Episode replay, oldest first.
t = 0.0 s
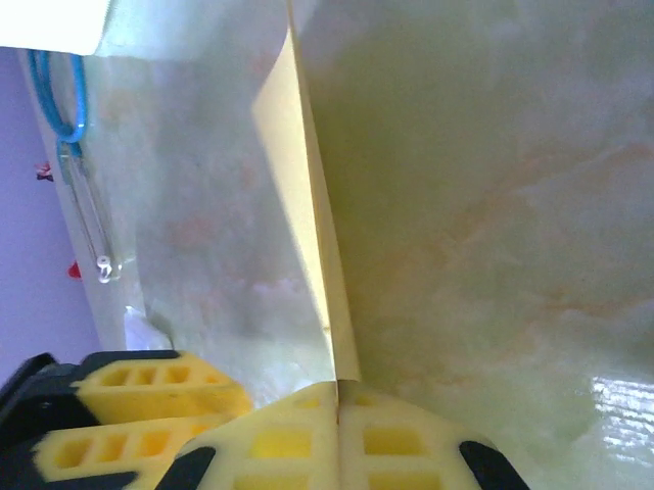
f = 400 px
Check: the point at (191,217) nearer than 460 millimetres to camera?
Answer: Yep.
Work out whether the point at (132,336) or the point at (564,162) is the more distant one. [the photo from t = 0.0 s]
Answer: The point at (132,336).
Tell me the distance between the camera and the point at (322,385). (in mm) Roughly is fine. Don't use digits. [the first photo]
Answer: Eighty-seven millimetres.
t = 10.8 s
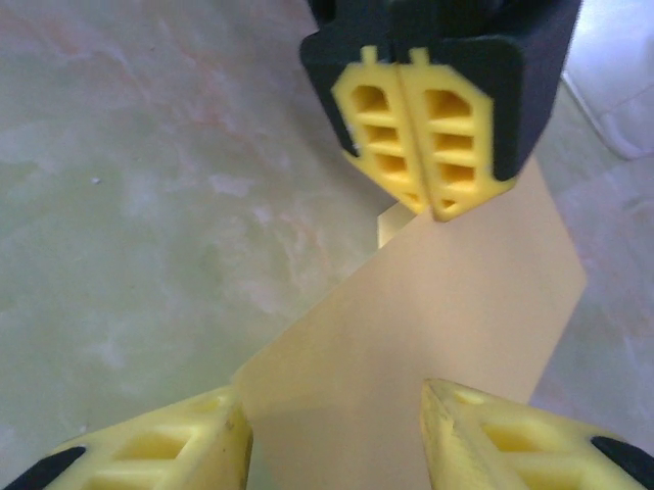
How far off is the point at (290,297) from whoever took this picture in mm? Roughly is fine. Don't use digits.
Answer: One hundred thirty millimetres.
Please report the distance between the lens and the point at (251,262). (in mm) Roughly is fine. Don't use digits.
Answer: One hundred twenty-eight millimetres.
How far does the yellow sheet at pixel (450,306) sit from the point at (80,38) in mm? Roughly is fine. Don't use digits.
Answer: One hundred fifty millimetres.
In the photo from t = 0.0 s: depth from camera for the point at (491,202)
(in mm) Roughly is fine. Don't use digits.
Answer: One hundred five millimetres.
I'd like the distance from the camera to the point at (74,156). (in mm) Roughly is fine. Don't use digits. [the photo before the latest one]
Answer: Four hundred thirty-seven millimetres.
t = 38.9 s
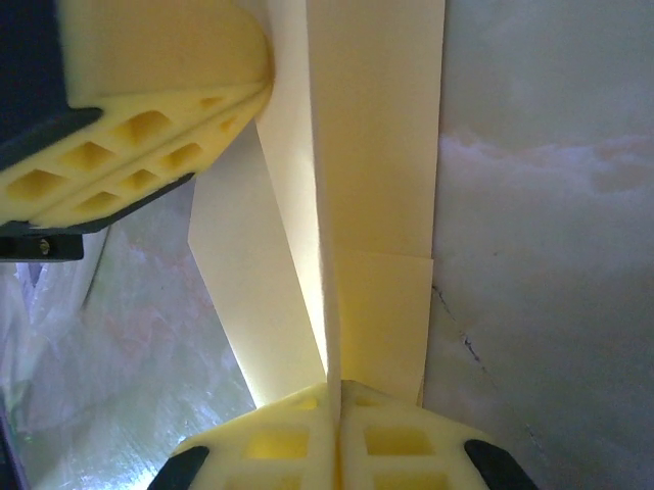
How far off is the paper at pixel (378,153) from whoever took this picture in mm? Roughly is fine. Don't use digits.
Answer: Ninety-eight millimetres.
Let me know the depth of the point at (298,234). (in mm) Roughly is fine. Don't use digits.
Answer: One hundred twelve millimetres.
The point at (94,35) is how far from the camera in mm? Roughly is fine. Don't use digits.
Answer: Sixty-one millimetres.
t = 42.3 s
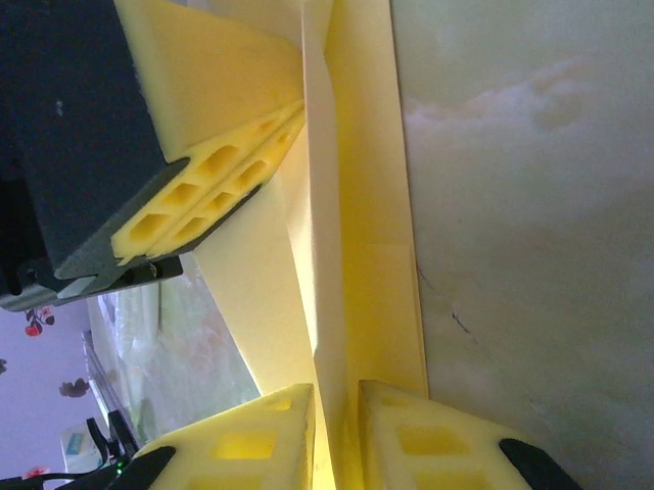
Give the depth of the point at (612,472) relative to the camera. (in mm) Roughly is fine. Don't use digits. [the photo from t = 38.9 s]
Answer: Sixty-four millimetres.
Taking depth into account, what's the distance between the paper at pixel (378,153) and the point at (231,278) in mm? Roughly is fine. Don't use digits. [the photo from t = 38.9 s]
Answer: Sixty-six millimetres.
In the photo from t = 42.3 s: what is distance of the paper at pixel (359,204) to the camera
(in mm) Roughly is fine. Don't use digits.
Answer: Ninety-three millimetres.
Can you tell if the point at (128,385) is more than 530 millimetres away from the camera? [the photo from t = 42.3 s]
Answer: Nope.
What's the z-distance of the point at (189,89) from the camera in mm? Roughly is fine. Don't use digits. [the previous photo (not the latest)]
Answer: Seventy-two millimetres.
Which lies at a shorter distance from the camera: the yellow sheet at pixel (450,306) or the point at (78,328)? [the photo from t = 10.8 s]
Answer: The point at (78,328).
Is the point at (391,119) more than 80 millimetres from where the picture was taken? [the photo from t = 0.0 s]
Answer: Yep.
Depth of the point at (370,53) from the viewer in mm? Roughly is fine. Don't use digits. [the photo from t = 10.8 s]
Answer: Eighty-five millimetres.
